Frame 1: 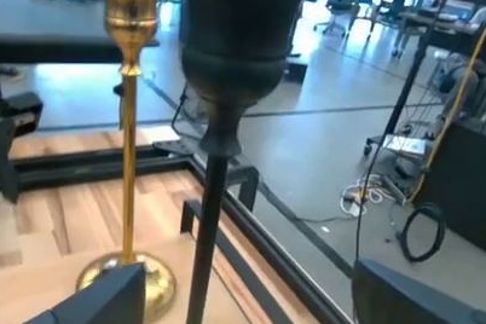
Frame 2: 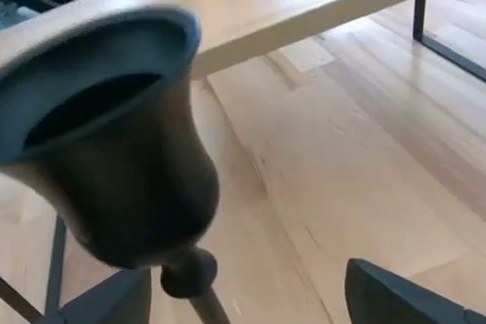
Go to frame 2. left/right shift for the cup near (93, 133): 0.022m to the left
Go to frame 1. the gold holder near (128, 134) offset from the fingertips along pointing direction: 0.106m
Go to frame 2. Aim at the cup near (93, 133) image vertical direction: up
